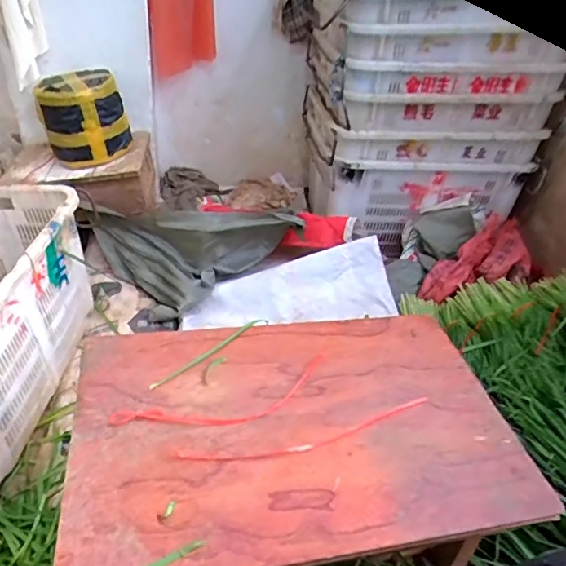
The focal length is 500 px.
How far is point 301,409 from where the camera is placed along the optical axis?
715mm

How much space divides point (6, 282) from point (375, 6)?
1.206m

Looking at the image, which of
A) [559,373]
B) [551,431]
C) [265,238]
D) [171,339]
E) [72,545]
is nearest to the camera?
[72,545]

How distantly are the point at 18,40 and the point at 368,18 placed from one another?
1.022 m

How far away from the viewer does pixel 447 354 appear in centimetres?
86.2

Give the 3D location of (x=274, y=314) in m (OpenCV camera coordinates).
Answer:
(-0.024, 0.089, 1.422)

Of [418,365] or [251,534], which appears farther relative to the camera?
[418,365]

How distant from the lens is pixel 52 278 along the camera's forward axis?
1.134 m

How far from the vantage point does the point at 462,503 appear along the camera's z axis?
0.632m

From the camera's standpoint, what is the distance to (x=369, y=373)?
0.804 metres

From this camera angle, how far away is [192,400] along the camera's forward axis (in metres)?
0.717

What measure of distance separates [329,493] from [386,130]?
4.249 ft

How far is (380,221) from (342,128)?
15.19 inches

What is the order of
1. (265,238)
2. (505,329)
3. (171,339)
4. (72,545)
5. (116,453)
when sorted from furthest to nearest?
(265,238) > (505,329) > (171,339) > (116,453) > (72,545)

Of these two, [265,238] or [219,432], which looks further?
[265,238]

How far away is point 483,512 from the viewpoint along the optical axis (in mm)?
624

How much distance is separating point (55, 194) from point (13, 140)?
2.684 ft

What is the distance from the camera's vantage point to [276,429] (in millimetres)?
680

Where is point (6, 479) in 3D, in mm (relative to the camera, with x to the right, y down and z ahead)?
(-559, 397, 1015)

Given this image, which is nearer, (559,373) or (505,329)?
(559,373)

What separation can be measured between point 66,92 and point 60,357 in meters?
0.771

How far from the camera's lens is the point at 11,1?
1.397m

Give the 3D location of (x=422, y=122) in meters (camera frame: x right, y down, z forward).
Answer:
(0.466, -0.538, 1.683)
